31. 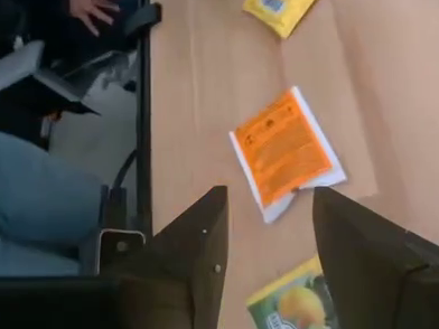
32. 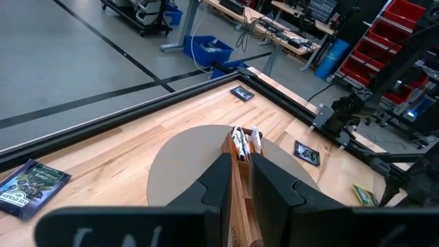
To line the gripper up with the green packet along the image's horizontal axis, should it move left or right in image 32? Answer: left
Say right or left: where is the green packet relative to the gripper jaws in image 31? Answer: right
